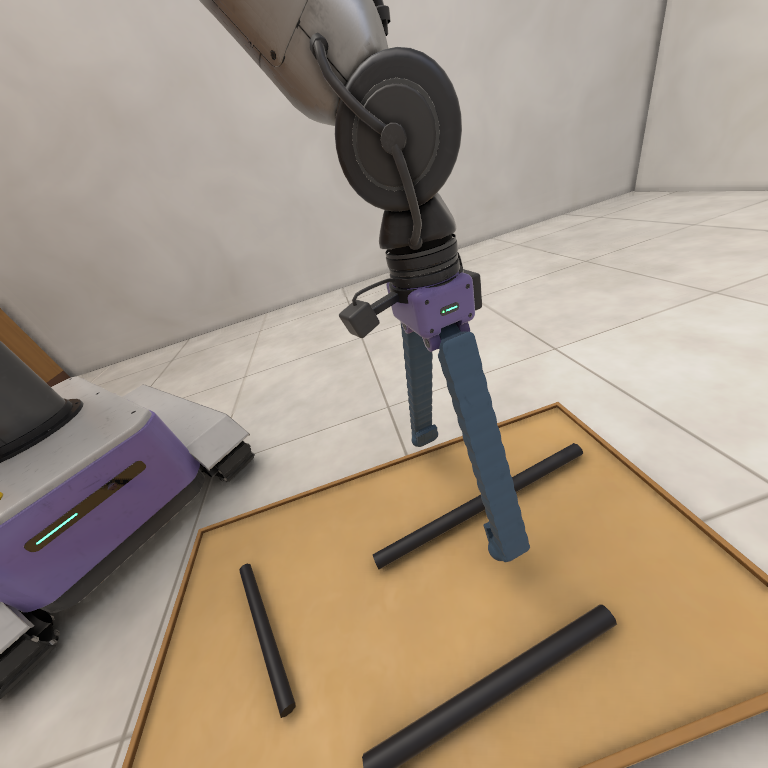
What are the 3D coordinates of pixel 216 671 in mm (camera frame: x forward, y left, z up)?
(388, 211, -362)

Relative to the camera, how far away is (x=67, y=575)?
471mm

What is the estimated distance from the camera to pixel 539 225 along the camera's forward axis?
5.678ft

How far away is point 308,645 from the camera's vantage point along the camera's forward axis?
0.385 metres

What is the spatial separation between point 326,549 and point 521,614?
0.914 feet

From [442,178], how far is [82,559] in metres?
0.715

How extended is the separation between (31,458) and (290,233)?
1.364 m

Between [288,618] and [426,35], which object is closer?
[288,618]

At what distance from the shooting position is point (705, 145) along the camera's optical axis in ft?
4.627

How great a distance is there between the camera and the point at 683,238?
1111 mm

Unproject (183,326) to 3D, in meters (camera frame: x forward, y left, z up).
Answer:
(1.671, 1.089, 0.312)

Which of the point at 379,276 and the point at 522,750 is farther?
the point at 379,276

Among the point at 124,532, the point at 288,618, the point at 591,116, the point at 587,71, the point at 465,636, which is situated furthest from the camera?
the point at 591,116

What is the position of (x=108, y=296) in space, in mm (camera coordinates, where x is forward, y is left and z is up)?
(1526, 1367, 434)

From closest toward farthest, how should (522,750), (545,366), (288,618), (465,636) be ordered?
1. (522,750)
2. (465,636)
3. (288,618)
4. (545,366)

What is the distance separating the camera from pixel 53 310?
1508 millimetres

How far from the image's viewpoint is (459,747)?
28.9cm

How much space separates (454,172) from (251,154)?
96.7 cm

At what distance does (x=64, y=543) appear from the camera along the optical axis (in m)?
0.464

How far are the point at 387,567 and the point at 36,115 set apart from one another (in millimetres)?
1989

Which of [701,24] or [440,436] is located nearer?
[440,436]

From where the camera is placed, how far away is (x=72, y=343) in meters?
1.601

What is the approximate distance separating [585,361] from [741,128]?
60.79 inches
